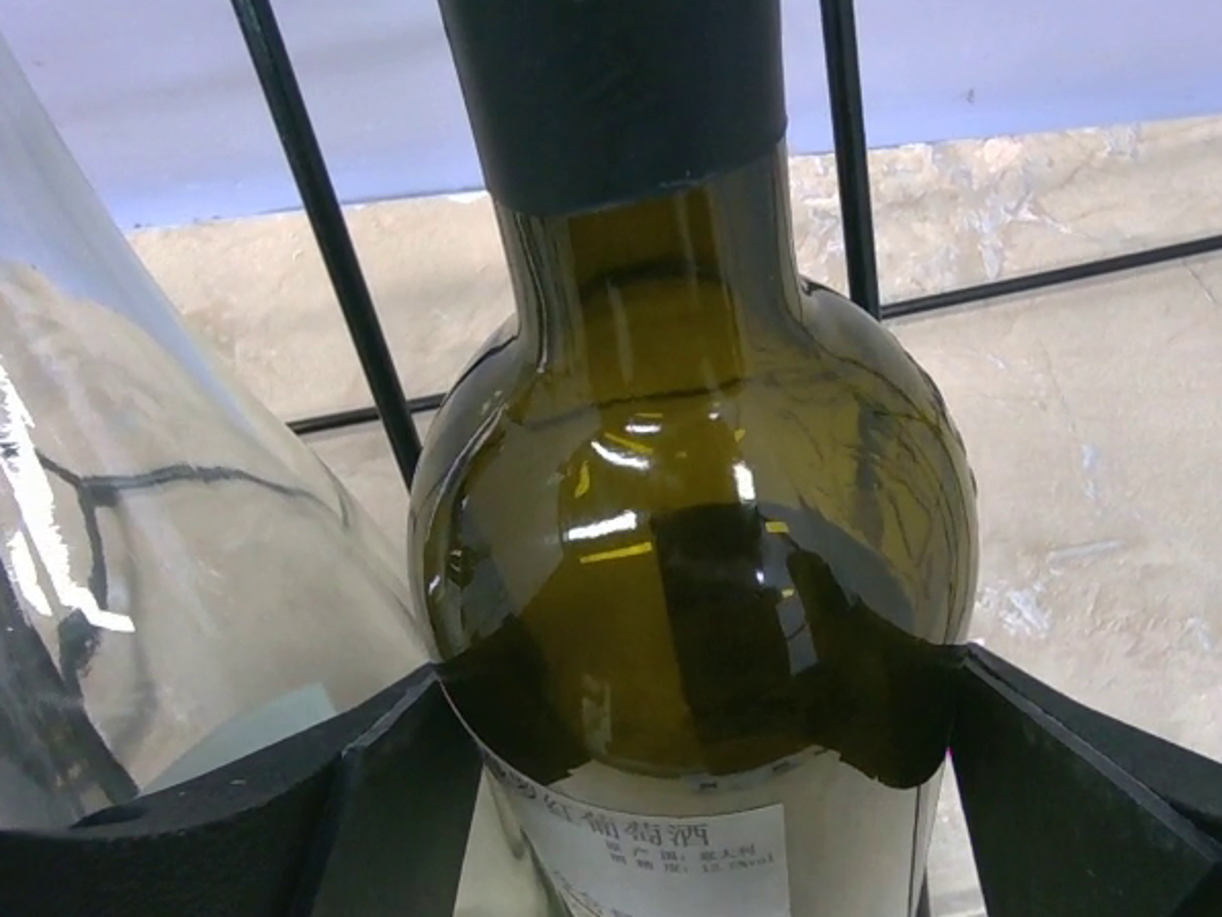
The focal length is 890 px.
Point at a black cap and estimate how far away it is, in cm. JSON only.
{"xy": [611, 29], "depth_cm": 7.0}
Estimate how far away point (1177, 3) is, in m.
0.299
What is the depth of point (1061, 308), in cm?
31.7
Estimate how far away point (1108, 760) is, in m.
0.087
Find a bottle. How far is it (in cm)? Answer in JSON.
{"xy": [694, 500], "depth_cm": 9.1}
